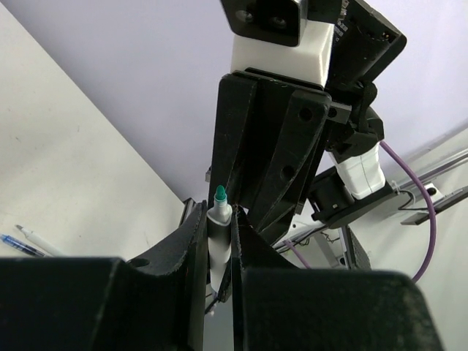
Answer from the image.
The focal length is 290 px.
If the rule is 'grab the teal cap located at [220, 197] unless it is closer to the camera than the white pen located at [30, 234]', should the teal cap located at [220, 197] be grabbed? No.
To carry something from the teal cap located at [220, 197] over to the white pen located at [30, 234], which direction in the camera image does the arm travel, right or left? Left.
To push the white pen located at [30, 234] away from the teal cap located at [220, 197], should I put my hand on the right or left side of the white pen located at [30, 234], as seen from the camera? Right.
